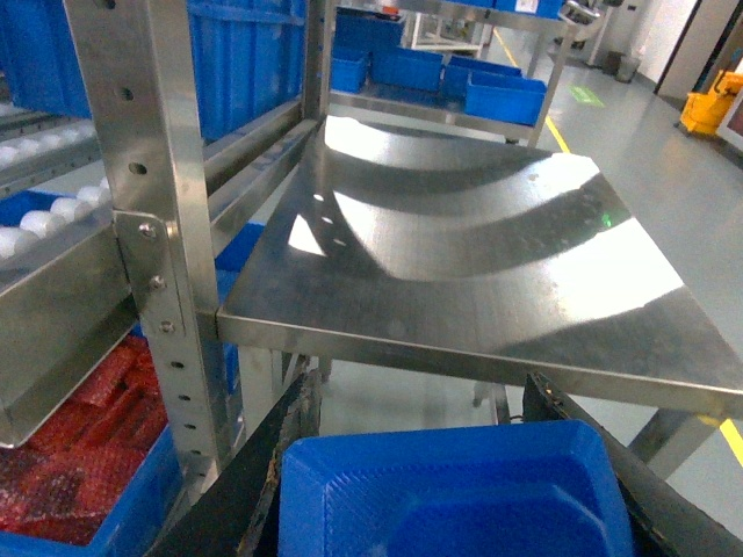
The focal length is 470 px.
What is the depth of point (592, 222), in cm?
72.0
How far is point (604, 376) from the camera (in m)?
0.45
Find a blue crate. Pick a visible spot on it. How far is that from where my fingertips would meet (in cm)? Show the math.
Where the fingertips would meet: at (423, 397), depth ≈ 10.0 cm
Blue crate: at (527, 490), depth ≈ 6.3 cm
Forward = object depth − fingertip depth = 6.3 − 10.0 = -3.7 cm
Right of the fingertips ≈ 1.1 cm
Down from the fingertips ≈ 0.4 cm
Total distance = √(forward² + right² + down²) = √((-3.7)² + 1.1² + 0.4²) = 3.9 cm
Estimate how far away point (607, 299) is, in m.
0.54
